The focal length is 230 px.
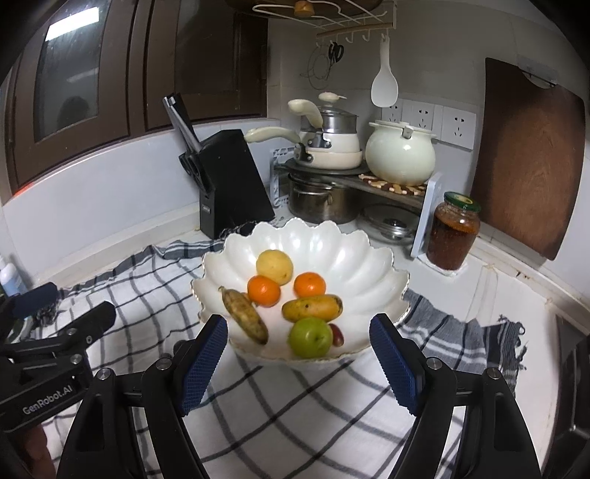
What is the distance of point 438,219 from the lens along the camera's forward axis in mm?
386

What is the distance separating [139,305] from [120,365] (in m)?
0.12

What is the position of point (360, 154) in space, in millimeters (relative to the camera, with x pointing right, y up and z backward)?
(157, 210, -518)

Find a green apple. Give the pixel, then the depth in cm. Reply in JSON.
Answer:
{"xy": [310, 336], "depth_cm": 22.7}

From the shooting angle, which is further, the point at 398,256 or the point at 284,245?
the point at 398,256

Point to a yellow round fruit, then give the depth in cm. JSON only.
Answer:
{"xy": [274, 267], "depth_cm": 32.9}

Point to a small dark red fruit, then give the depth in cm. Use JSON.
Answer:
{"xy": [337, 335], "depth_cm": 25.5}

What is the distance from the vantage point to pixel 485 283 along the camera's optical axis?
36.1 centimetres

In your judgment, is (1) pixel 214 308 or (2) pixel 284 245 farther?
(2) pixel 284 245

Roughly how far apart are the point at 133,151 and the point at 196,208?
22.2 centimetres

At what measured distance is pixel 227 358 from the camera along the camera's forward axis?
24.9 centimetres

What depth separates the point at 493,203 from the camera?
1.208 ft

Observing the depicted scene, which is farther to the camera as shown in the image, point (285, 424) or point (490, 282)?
point (490, 282)

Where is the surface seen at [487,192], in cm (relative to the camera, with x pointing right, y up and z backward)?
(42.8, 11.5, -37.2)

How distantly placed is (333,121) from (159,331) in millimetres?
531

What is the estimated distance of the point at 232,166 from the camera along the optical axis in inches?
17.54

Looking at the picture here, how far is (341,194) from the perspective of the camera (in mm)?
525

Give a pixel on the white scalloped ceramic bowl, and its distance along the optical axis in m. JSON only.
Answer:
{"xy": [332, 244], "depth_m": 0.404}

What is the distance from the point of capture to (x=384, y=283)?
1.040ft

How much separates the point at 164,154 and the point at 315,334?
0.48m

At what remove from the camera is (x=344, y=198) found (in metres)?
0.54
